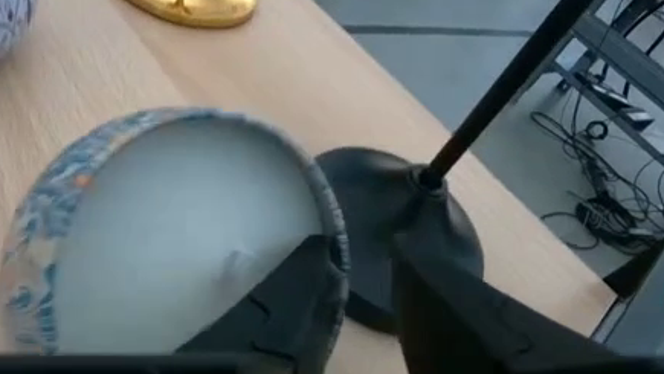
Question: How far does the spot at 464,54 sit from the blue patterned candle tin near 171,228? I need it in inches. Just the number.
Answer: 113.4

Question: depth from camera for the spot at 638,78
I need it in inches. Just the number.
Answer: 88.2

Question: Hey, which is nearer the camera, the spot at 593,167 or the blue patterned candle tin near 171,228?
Answer: blue patterned candle tin near 171,228

Question: How much distance lies between the spot at 515,142 and the spot at 638,78, point to point? I need it in inches. Just the number.
Answer: 23.1

Question: How much distance separates the camera from the spot at 263,212? I need it in inches. Just the number.
Answer: 4.0

Question: What's nearer the camera in this picture, the spot at 499,319 or the spot at 515,142?
Answer: spot at 499,319

